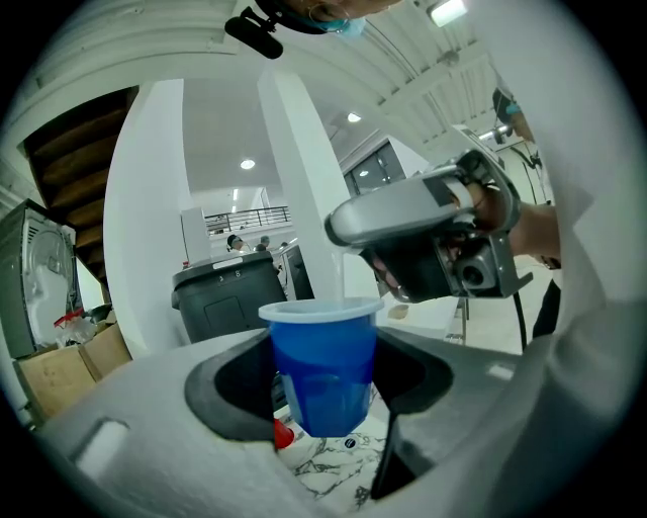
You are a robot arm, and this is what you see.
Note to self: check how much farther point (285, 185) is from the camera than the cup at (321, 365). -> It's 24.3 inches deeper.
Note to self: check how much farther the grey bin at (224, 294) is from the camera than point (351, 337). -> It's 19.5 inches deeper.
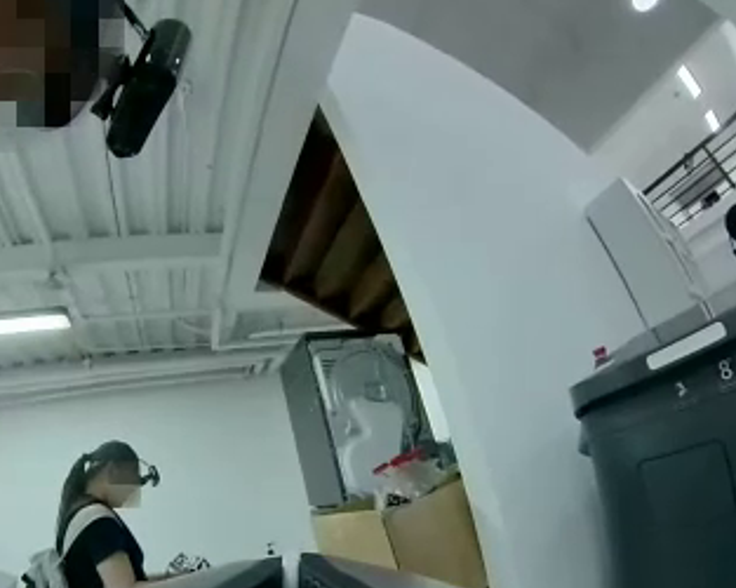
Note to self: check how much farther point (12, 459) is from the camera than point (365, 194). -> It's 28.8 inches deeper.
